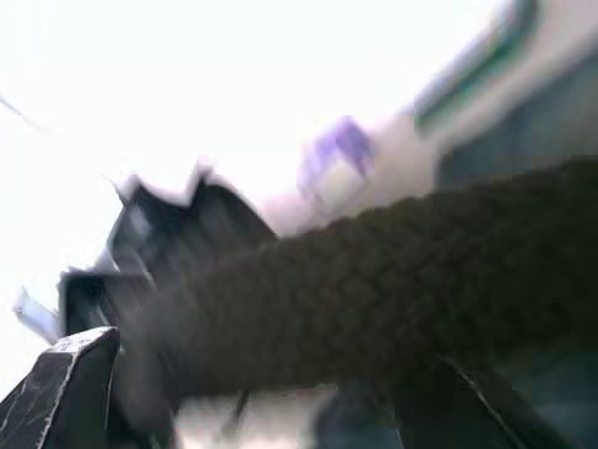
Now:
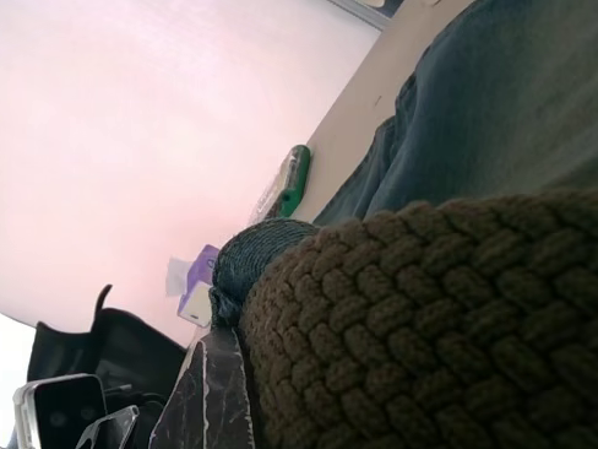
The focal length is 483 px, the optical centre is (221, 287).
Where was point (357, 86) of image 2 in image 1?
out of view
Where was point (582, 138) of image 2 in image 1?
out of view
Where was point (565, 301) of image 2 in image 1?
on the gripper
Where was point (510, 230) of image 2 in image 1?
on the gripper
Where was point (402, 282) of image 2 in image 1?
on the gripper
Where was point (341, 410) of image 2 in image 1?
on the gripper
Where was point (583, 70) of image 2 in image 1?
out of view
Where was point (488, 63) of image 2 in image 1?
out of view
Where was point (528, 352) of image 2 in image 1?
on the gripper
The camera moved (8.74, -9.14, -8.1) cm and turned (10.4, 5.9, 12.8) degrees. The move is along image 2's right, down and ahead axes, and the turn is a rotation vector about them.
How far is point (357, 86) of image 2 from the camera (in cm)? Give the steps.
In image 1: out of view, so can't triangulate
Depth ≈ 59.9 cm
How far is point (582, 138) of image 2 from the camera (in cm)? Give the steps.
In image 1: out of view, so can't triangulate
Depth ≈ 18.3 cm
